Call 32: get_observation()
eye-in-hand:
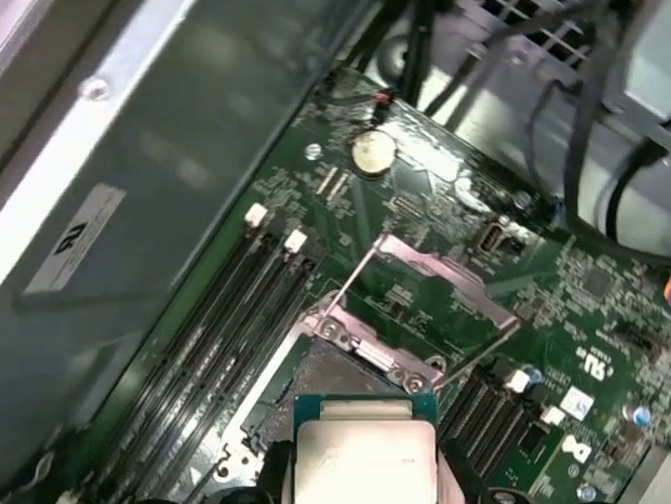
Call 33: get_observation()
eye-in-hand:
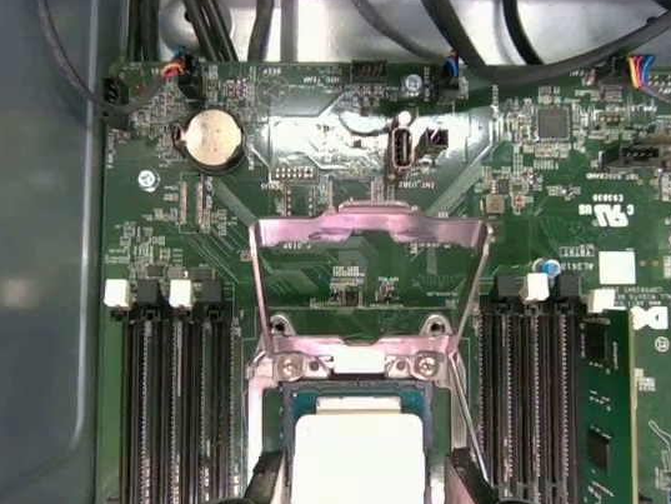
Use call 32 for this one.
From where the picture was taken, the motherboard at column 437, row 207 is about twenty-four centimetres away.
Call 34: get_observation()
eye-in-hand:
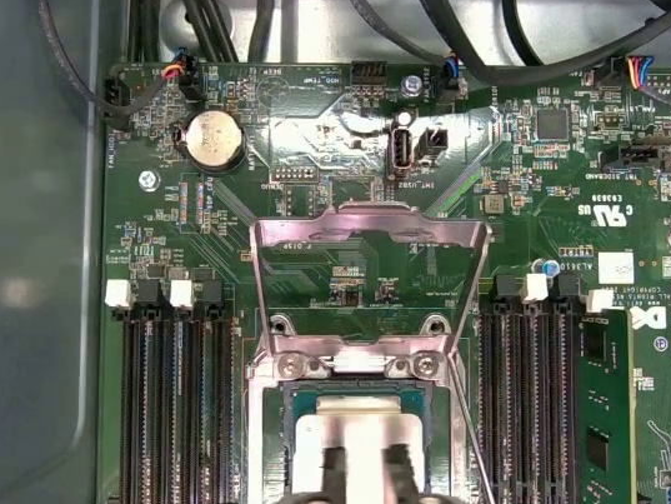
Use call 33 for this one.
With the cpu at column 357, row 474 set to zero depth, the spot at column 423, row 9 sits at four centimetres.
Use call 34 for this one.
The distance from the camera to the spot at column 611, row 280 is eighteen centimetres.
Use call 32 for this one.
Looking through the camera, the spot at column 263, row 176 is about twenty-three centimetres away.
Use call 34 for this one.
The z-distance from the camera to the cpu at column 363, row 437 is sixteen centimetres.
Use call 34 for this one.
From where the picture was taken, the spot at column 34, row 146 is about fourteen centimetres away.
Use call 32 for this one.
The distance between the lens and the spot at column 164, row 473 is twenty-two centimetres.
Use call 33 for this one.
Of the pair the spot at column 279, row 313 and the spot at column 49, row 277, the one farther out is the spot at column 279, row 313.
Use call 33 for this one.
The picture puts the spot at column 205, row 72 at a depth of eighteen centimetres.
